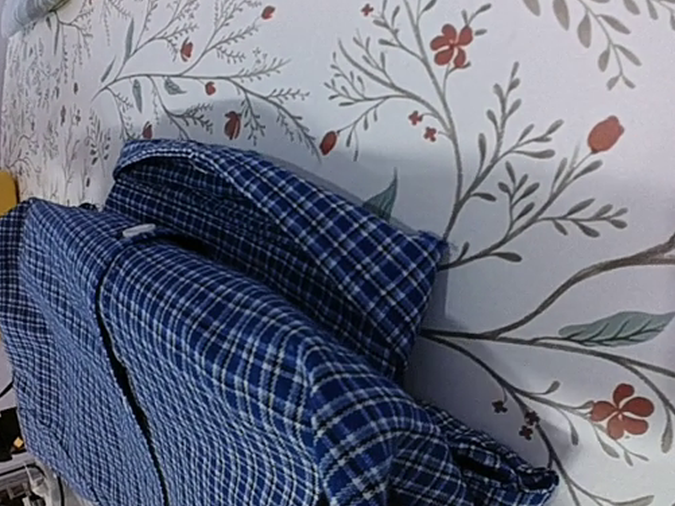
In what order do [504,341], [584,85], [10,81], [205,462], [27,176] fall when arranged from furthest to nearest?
[10,81] > [27,176] > [205,462] > [504,341] > [584,85]

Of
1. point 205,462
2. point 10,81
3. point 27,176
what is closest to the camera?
point 205,462

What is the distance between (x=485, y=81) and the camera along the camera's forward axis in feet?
0.359

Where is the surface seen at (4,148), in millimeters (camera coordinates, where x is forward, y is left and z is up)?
(550, 497, 155)

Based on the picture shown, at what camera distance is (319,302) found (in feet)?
0.451

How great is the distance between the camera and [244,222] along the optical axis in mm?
161

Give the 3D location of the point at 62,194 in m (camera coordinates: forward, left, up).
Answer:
(0.341, 0.233, 0.050)

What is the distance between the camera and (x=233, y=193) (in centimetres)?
16.2

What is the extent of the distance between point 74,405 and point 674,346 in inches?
11.46

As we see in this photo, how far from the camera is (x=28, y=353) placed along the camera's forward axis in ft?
0.778

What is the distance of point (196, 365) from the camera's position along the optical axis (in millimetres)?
128

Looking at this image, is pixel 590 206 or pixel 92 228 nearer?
pixel 590 206

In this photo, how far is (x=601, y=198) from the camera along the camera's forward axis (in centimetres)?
9.5

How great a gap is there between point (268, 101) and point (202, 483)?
0.505ft

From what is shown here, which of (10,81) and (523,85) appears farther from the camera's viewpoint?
(10,81)

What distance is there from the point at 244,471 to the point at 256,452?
1.7cm

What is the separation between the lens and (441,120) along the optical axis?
119mm

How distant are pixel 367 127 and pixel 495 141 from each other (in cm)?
4.1

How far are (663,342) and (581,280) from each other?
2.6cm

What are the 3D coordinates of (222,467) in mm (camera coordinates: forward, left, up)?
(155, 43, -80)

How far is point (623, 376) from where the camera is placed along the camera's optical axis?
0.095 meters

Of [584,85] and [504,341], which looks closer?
[584,85]
